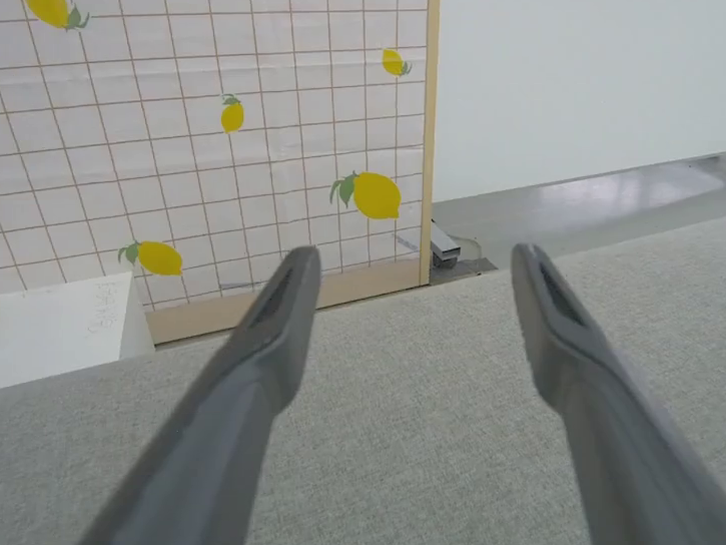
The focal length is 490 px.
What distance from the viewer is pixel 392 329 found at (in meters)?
0.272

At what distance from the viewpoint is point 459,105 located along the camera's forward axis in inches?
36.83

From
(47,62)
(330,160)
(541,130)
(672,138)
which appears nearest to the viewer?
(47,62)

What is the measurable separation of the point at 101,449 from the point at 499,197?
1.073 meters

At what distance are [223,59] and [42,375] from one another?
16.53 inches

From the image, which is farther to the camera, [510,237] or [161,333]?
[510,237]

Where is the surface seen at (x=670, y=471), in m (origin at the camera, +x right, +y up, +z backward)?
(0.040, -0.026, -0.062)

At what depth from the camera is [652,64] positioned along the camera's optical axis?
3.402 feet

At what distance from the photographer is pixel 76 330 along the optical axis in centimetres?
61.7

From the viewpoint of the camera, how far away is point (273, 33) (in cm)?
61.6

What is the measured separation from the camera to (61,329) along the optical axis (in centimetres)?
62.2

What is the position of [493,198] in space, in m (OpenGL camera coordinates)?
(0.314, 0.180, -1.156)

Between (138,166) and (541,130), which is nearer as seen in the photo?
(138,166)

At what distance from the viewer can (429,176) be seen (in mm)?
802

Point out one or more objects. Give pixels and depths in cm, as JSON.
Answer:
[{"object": "white block", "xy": [23, 340], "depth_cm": 59.9}, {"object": "lemon-patterned wall", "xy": [57, 84], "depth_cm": 57.3}]

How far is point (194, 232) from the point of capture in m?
0.724

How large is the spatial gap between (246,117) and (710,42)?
1122mm

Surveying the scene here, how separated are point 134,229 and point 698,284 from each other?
66.7 cm
